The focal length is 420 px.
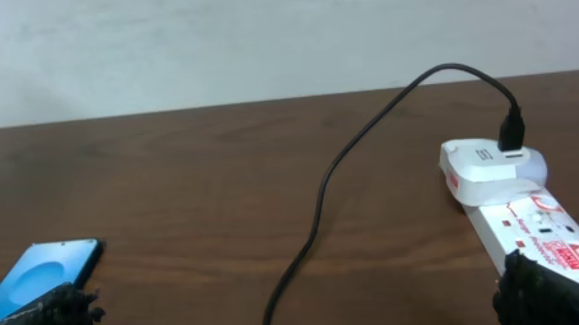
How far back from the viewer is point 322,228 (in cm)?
36.7

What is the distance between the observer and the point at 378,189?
0.407 m

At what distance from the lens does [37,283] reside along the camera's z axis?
0.333m

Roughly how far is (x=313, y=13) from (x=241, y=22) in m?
0.097

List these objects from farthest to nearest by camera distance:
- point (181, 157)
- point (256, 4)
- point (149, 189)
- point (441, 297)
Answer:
1. point (256, 4)
2. point (181, 157)
3. point (149, 189)
4. point (441, 297)

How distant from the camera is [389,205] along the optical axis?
38.4 centimetres

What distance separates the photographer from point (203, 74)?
599 mm

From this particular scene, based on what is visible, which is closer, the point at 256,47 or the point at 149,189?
the point at 149,189

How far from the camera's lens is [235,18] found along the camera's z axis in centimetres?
55.6

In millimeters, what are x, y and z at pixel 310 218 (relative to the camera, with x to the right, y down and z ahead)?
(19, 51, 381)

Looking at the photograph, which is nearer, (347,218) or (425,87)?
(347,218)

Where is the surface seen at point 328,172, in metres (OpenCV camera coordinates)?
(0.040, 0.010, 0.429)

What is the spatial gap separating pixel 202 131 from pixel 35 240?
0.789 ft

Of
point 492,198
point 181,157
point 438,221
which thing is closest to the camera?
point 492,198

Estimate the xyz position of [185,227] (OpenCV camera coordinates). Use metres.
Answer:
(-0.099, 0.061, 0.390)

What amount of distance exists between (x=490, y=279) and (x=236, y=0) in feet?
1.444

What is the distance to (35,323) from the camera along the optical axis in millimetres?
76

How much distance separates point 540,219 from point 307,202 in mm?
191

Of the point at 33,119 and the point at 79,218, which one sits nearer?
the point at 79,218

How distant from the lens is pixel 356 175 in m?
0.431

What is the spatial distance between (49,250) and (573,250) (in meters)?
0.416

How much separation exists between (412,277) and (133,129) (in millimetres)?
444

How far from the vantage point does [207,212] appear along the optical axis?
406 mm
